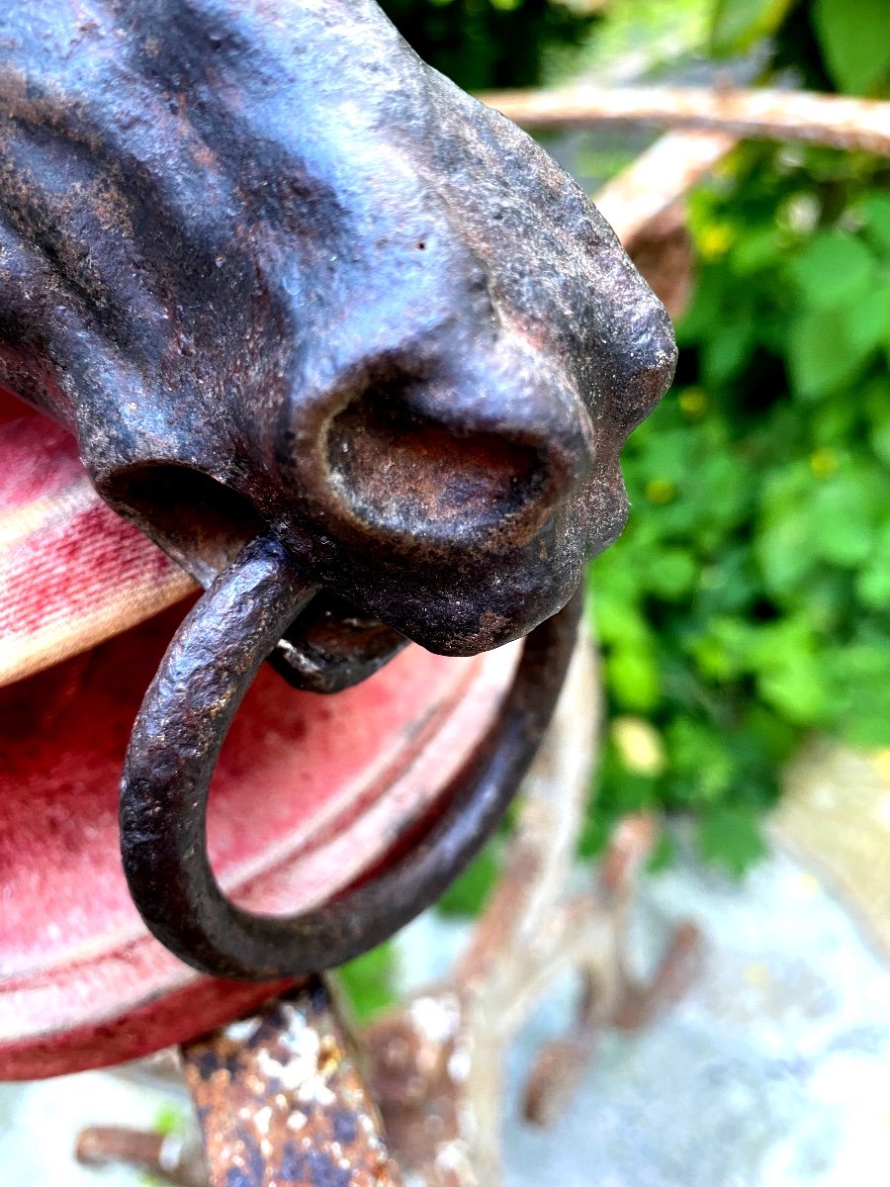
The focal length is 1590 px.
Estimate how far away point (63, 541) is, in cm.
25.1
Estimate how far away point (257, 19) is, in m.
0.218
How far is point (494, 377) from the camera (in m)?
0.211
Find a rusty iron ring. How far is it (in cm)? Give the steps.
Position in the image: (195, 754)
Edges: (124, 843), (558, 693)
Size in the image = √((558 - 124)² + (843 - 693)²) = 459 px
Real size ≈ 7.0 cm
Depth = focal length · real size / size in the image = 1590 · 7.0 / 459 = 24.2 cm
